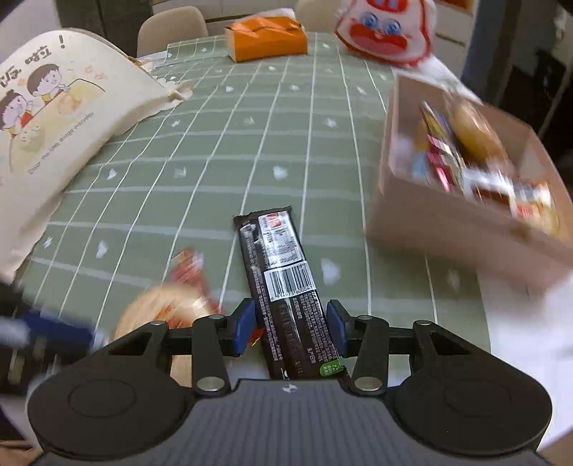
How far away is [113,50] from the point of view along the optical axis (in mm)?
251

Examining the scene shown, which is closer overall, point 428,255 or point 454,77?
point 428,255

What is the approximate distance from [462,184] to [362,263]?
0.11 m

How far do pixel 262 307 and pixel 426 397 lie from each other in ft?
0.41

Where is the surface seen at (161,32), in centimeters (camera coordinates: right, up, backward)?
(-63.6, 104.1, -89.5)

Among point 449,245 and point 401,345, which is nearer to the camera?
point 401,345

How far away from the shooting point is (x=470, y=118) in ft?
0.61

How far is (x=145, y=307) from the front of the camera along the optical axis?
147mm

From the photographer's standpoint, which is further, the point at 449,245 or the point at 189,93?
the point at 189,93

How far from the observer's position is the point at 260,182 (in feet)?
0.77

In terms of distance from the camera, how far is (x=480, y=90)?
6.915 ft

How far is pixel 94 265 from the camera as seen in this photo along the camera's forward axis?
18.9 centimetres

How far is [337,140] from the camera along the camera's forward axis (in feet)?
0.88

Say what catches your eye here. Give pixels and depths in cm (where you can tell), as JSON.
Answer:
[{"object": "long black snack bar", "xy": [282, 272], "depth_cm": 17.5}, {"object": "red-and-white cartoon bag", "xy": [383, 28], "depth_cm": 37.0}, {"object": "pink cardboard box", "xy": [447, 229], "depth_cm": 15.9}, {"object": "cracker", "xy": [161, 308], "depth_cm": 14.8}, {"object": "orange tissue box", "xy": [266, 34], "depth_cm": 39.7}, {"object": "cream cloth bag", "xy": [53, 118]}]

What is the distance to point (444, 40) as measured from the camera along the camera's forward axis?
2.843 feet

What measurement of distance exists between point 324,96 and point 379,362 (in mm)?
356

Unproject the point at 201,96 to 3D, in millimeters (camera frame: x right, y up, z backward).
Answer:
(-135, 222, -346)

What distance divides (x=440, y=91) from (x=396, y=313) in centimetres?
25.3
